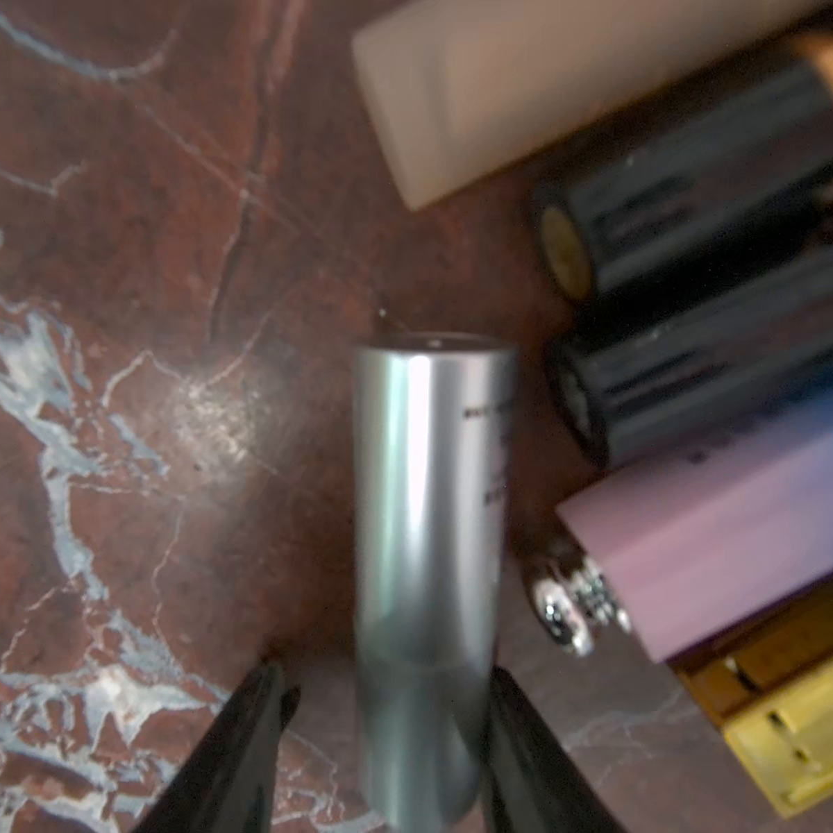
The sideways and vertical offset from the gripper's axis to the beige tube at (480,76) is 1.1cm to the right and 9.6cm up.
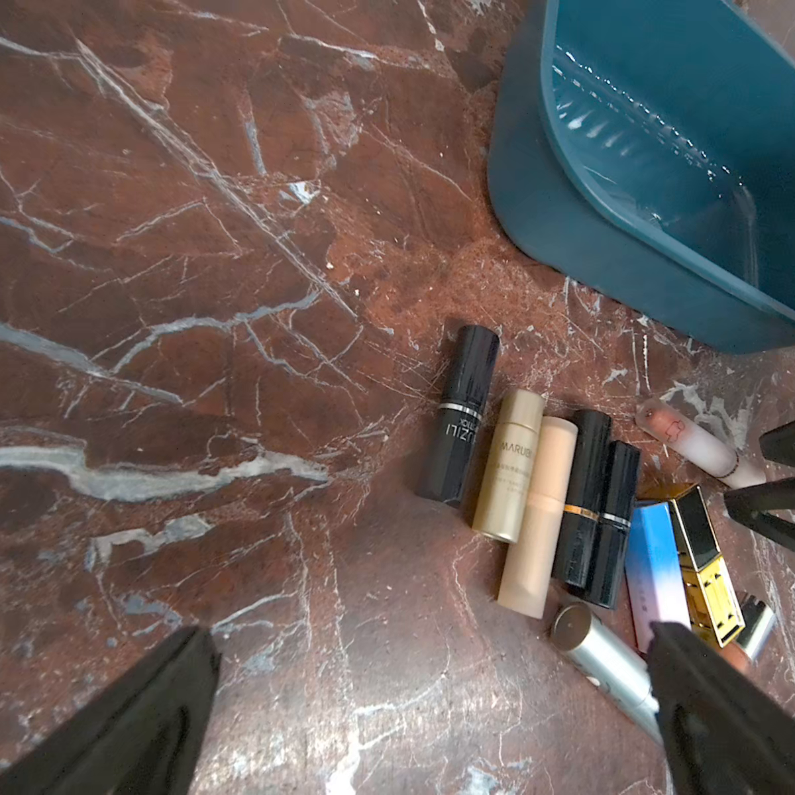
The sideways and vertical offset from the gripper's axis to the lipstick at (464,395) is 1.5cm to the right and 0.1cm up.
